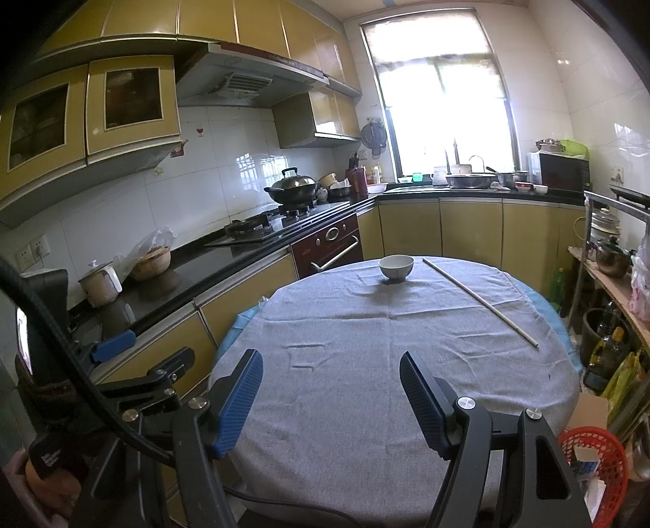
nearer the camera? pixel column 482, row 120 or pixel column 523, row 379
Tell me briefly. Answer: That would be pixel column 523, row 379.
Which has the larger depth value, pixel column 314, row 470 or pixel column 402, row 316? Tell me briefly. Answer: Pixel column 402, row 316, I'd say.
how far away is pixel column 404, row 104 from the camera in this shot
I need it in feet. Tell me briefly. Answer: 5.5 feet from the camera.
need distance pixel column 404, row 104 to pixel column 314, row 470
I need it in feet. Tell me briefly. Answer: ~7.9 feet
